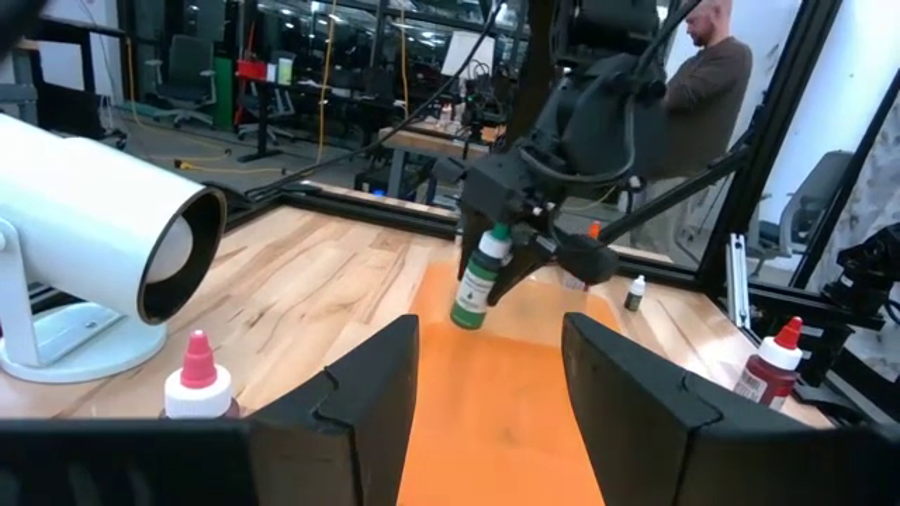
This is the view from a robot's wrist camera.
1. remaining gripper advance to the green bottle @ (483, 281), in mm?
289 mm.
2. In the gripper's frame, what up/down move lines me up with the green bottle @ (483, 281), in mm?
Down 108 mm.
